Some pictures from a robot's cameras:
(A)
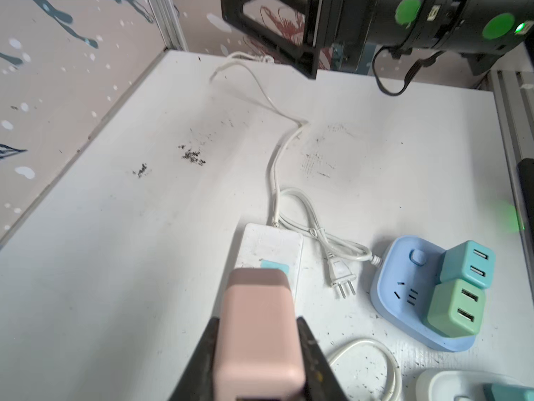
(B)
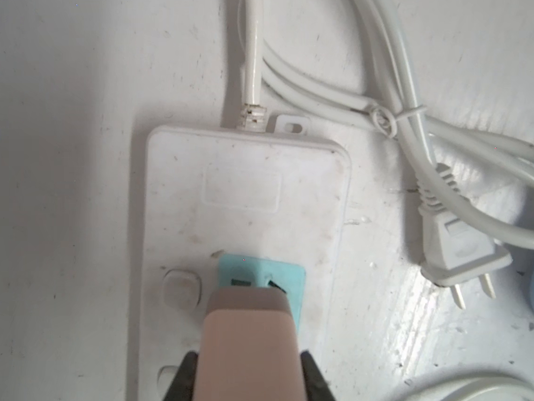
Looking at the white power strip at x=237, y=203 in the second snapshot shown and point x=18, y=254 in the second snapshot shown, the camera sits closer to the white power strip at x=237, y=203 in the second snapshot shown.
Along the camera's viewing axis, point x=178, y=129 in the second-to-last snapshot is 45.6 cm out.
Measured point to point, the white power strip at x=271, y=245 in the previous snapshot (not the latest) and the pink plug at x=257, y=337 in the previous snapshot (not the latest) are 23.5 cm apart.
